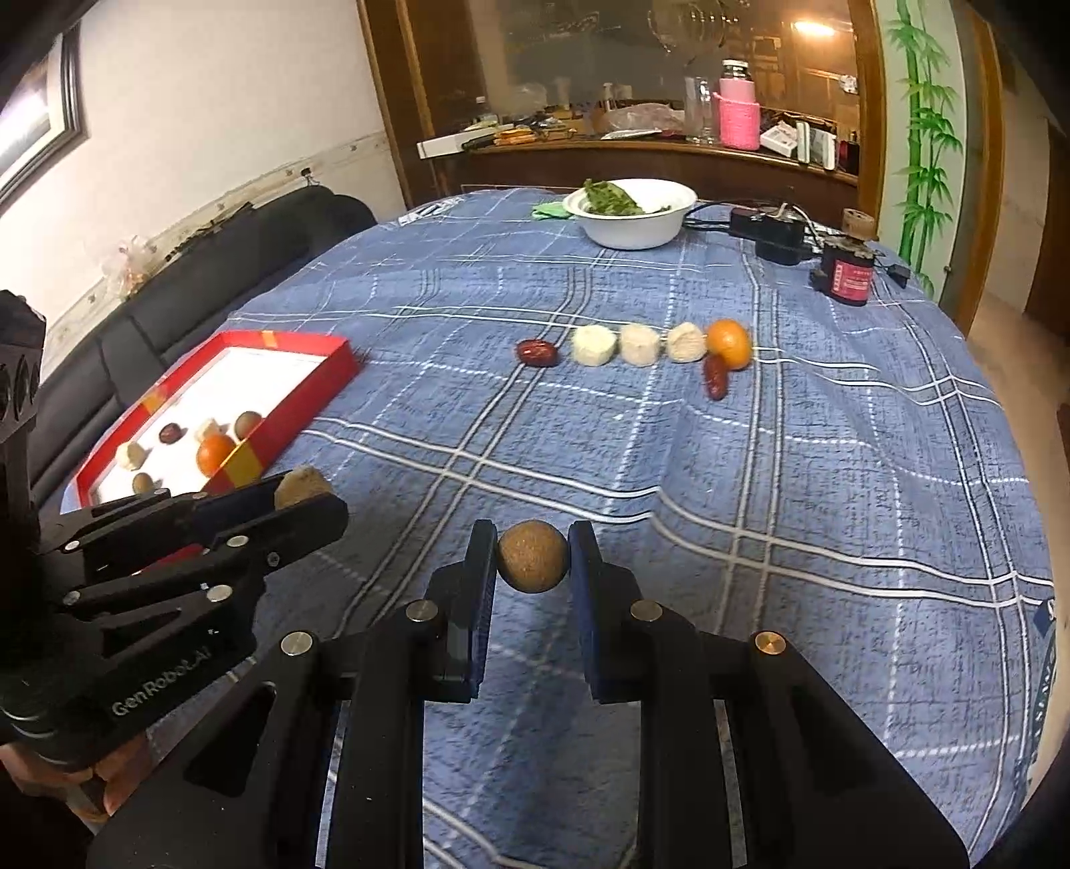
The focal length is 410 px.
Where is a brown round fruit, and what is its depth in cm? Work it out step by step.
Pixel: (533, 550)
Endpoints: (532, 520), (532, 593)
Apparent span = 593 − 520 = 73 px
Actual span ≈ 2.0 cm
Distance from the camera = focal length × actual span / apparent span = 410 × 2.0 / 73 = 11.2 cm
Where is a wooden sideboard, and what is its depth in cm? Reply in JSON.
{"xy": [719, 173], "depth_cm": 58.8}
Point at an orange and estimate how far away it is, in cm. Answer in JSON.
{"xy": [726, 339], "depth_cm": 22.7}
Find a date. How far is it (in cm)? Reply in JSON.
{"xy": [715, 369], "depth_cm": 22.3}
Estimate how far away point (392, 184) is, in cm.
142.6
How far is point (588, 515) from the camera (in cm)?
18.2
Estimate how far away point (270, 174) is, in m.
1.06
